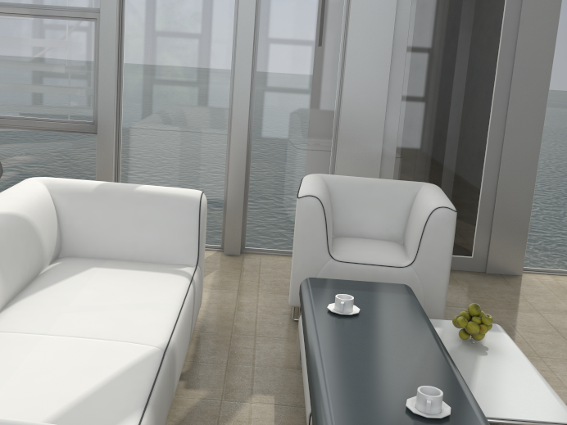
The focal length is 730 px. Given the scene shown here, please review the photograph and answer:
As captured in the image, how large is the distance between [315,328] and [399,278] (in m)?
1.13

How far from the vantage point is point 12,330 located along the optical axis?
2553 millimetres

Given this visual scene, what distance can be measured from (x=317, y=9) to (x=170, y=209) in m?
2.03

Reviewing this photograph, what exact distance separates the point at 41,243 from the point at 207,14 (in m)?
2.28

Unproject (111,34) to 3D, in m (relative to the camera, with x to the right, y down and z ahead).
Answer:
(-1.14, -1.18, 4.75)

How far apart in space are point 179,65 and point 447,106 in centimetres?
183

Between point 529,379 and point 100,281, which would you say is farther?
point 100,281

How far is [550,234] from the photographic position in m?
5.21

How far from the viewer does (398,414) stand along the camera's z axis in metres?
2.18

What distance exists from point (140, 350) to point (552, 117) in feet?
11.9

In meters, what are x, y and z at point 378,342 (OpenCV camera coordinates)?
(0.35, 0.48, 2.71)

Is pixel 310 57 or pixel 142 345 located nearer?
pixel 142 345

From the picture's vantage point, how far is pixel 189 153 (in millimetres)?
5050

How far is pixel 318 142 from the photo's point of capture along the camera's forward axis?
5.05m

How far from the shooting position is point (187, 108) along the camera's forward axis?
4978 mm

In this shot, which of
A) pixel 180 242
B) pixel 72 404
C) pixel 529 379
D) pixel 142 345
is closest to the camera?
pixel 72 404

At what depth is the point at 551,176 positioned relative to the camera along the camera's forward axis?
5.11m

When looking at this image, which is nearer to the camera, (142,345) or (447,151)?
(142,345)

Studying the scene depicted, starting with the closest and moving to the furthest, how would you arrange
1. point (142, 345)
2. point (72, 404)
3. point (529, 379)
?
point (72, 404)
point (142, 345)
point (529, 379)

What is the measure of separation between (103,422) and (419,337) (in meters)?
1.29

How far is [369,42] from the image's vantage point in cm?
479

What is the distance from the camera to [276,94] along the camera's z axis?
4.97m

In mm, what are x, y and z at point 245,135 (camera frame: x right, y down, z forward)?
(-259, -523, 4910)
